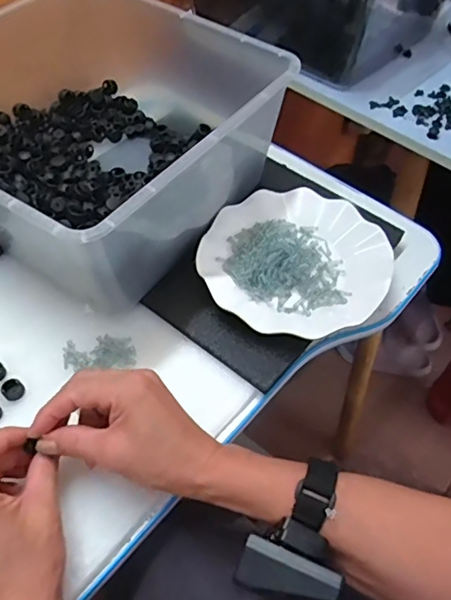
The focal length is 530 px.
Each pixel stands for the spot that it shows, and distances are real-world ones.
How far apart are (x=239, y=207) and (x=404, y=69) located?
1.056 ft

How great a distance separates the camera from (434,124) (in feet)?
1.997

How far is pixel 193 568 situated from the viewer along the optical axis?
0.429 m

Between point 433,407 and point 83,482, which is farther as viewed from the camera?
point 433,407

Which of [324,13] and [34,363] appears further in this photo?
[324,13]

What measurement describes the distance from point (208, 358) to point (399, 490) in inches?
7.92

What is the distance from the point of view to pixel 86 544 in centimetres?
40.1

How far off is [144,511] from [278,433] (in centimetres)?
72.8

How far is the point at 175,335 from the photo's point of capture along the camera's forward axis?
505 millimetres

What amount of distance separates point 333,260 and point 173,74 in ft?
1.104

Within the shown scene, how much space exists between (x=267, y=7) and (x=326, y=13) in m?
0.087

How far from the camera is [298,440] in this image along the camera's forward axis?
1.123 metres

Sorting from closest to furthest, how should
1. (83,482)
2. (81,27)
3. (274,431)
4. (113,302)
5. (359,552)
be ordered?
(359,552) → (83,482) → (113,302) → (81,27) → (274,431)

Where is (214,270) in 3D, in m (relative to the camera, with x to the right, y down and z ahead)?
(-0.010, -0.029, 0.519)

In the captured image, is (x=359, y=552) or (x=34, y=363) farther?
(x=34, y=363)

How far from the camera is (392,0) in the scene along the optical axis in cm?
80.2

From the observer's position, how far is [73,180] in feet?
1.933

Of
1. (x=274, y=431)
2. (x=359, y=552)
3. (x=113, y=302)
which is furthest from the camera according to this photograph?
(x=274, y=431)

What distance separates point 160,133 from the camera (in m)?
0.660

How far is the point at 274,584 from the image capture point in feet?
1.129

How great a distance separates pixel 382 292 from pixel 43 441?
0.325 m

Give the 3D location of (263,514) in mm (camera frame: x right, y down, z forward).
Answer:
(27, 152, 377)

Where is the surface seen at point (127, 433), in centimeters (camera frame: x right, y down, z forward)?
(-6.8, 9.3, 37.8)
